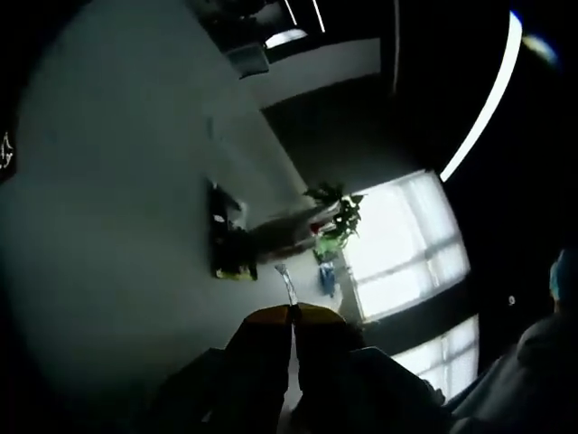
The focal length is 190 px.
1. the depth at the green pouch located at (232, 258)?
From the viewpoint of this photo, the green pouch located at (232, 258) is 0.28 m away.
2. In this picture, how far from the camera is the surface at (145, 154)?
The scene depth at the surface at (145, 154) is 0.17 m.
3. From the camera, how far is the surface at (370, 170)?
The distance from the camera to the surface at (370, 170) is 2.61 m.
4. Is the surface at (244, 228) less than 0.14 m out from the lens?
no
5. Pick the farther one: the surface at (178, 355) or the surface at (410, 228).
Comparing the surface at (410, 228) and the surface at (178, 355), the more distant object is the surface at (410, 228).
6. If I drew a straight line from the surface at (410, 228) to the green pouch located at (232, 258), how long would it be?
The Euclidean distance from the surface at (410, 228) to the green pouch located at (232, 258) measures 2.66 m.
7. How far is it from the surface at (377, 226) over to the surface at (322, 104)?
A straight line from the surface at (377, 226) to the surface at (322, 104) would be 2.14 m long.
8. Please report the distance between the lens and the surface at (377, 226).
Along the camera's viewing axis, the surface at (377, 226) is 2.44 m out.
